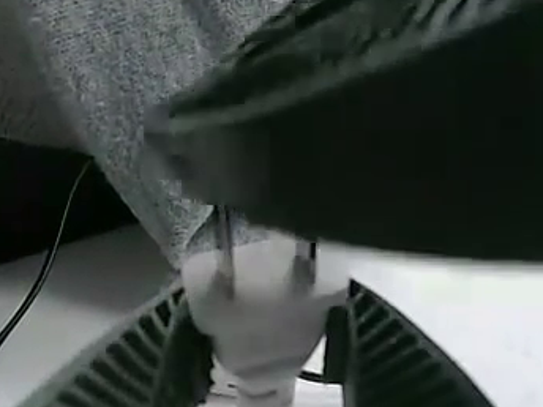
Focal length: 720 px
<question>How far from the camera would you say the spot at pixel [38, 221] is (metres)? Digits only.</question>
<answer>0.446</answer>
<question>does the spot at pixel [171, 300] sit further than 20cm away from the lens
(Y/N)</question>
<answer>N</answer>
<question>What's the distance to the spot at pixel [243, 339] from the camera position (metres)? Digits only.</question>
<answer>0.116</answer>
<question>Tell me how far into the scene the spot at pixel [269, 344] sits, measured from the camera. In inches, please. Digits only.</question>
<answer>4.6</answer>
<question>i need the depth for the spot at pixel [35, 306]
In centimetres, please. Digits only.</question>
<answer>36.8</answer>
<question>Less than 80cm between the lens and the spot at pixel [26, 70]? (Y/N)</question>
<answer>Y</answer>
